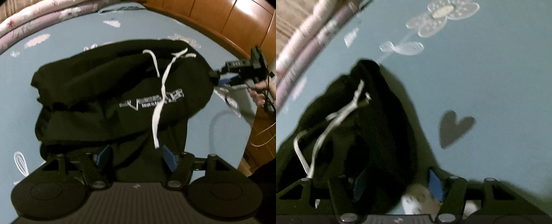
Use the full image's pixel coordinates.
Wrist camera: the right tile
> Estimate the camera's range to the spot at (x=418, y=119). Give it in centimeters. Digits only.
18.7
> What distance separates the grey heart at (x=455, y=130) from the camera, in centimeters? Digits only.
15.8
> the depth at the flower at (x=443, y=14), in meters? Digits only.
0.277
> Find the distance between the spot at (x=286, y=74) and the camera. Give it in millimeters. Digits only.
797
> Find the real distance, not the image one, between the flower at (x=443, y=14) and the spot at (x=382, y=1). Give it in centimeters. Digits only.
45.6
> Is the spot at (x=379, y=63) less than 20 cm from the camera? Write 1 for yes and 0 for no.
0
